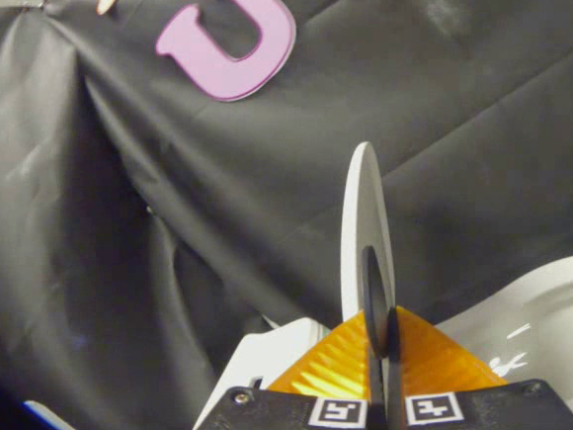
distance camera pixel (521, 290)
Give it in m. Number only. 0.382
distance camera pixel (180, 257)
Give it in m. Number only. 0.628
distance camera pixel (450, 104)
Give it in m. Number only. 0.444
